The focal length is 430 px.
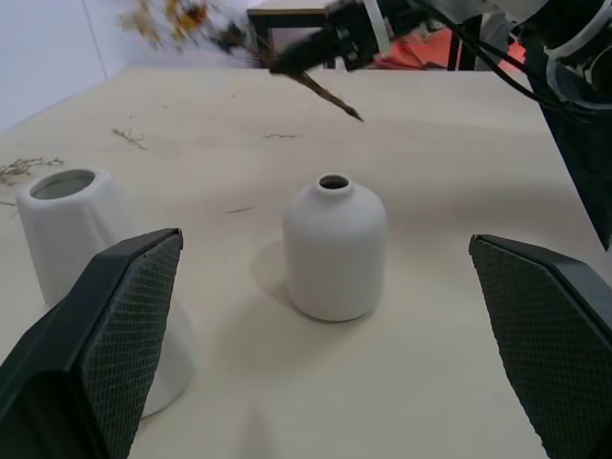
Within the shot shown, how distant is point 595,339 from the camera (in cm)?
6.3

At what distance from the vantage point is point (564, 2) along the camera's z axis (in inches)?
13.22

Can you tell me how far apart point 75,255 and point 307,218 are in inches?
5.25

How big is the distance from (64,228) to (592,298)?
0.197 metres

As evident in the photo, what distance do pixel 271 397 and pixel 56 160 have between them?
46.9 centimetres

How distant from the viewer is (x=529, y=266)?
3.15 inches

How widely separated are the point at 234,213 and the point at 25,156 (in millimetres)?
361

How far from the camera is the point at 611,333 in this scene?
6.2 centimetres

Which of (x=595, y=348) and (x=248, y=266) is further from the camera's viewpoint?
(x=248, y=266)

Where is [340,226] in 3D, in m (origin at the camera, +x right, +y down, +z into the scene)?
(0.020, -0.002, 0.261)

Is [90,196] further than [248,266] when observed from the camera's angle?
No

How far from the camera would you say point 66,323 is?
0.205 ft

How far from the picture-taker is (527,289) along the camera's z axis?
0.080 metres

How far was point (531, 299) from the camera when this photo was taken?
7.9cm

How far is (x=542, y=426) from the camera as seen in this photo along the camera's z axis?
0.075 m

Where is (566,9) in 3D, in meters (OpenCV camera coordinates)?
(0.206, -0.175, 0.339)

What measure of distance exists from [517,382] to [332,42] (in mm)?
332

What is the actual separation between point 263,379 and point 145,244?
0.209m

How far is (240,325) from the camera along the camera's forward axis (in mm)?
310

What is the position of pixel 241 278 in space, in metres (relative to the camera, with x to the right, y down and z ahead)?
(-0.052, 0.040, 0.350)

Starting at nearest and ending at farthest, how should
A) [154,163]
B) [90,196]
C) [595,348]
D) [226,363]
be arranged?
[595,348] → [90,196] → [226,363] → [154,163]

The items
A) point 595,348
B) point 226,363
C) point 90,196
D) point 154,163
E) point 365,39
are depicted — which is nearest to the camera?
point 595,348
